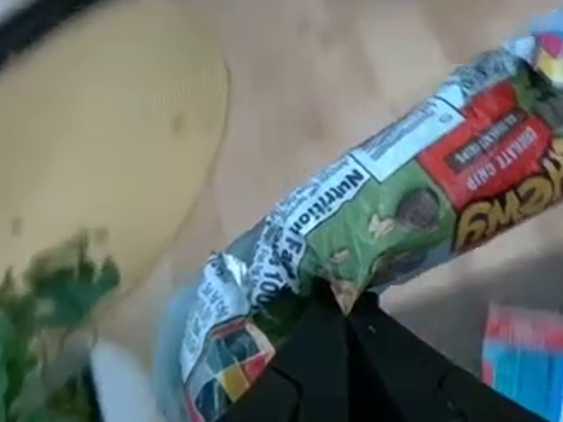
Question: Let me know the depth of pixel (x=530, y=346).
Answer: I'd say 23.4 centimetres.

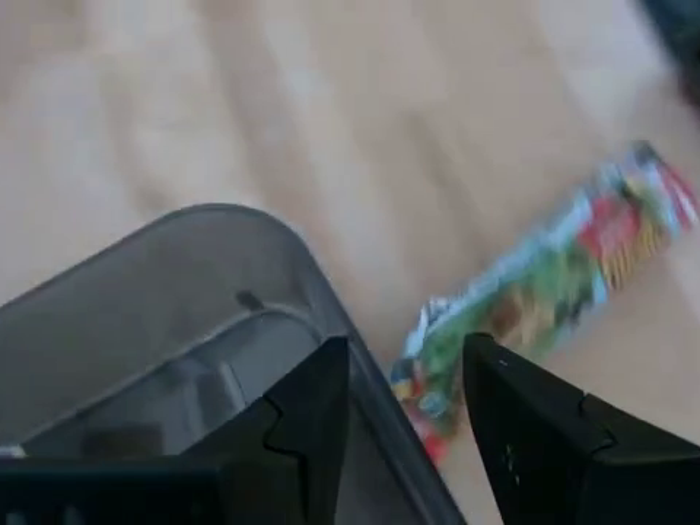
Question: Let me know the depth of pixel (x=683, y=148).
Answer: I'd say 18.7 centimetres.

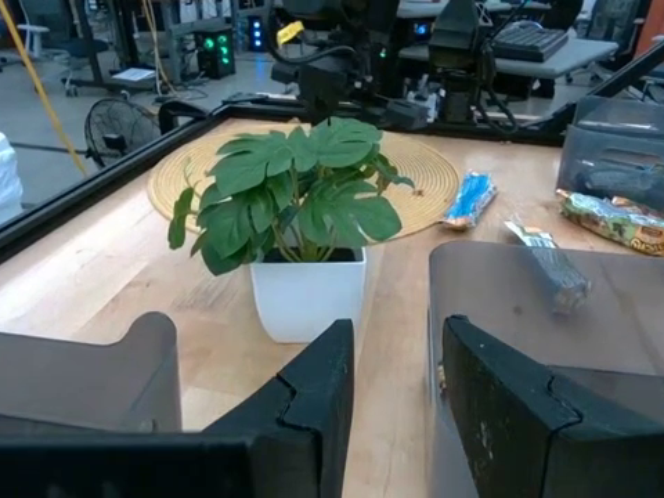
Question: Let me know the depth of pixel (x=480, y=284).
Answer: I'd say 25.3 centimetres.

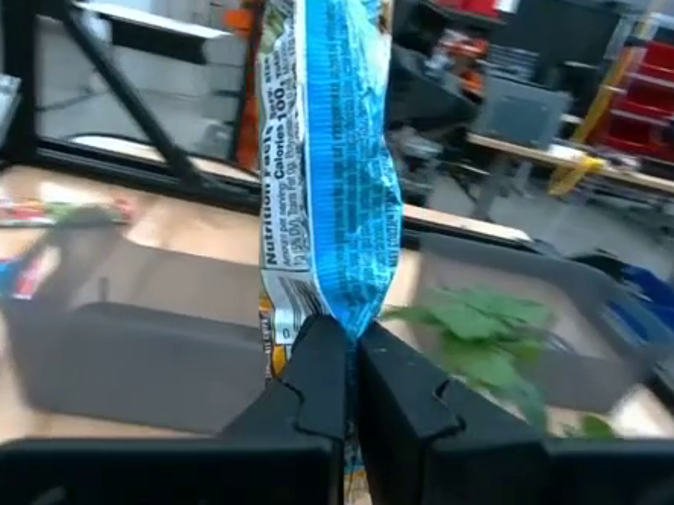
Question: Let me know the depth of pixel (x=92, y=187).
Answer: I'd say 59.0 centimetres.

